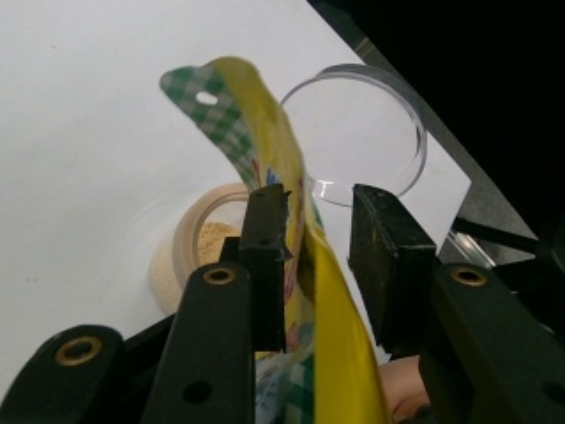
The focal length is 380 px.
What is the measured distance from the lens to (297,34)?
416mm

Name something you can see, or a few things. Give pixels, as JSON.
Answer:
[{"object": "bag", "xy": [286, 151]}]

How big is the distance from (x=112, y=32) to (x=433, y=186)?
36.1cm

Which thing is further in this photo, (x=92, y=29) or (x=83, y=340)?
(x=92, y=29)

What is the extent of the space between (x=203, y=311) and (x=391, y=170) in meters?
0.158

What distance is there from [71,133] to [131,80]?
0.221 ft

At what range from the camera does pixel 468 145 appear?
132.2 cm

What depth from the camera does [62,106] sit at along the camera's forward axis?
278 millimetres

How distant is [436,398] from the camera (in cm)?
7.3

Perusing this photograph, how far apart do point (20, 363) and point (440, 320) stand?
0.250 metres

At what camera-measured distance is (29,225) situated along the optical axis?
0.808 ft

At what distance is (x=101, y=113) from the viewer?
0.290m

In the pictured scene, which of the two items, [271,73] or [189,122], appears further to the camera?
[271,73]

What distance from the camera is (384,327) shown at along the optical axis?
0.275 feet

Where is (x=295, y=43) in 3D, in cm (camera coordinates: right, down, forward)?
(1.4, -18.1, 41.1)

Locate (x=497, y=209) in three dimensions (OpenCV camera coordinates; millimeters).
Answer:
(911, -11, 1623)

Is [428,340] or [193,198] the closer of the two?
[428,340]

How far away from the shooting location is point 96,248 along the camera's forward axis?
0.261 metres
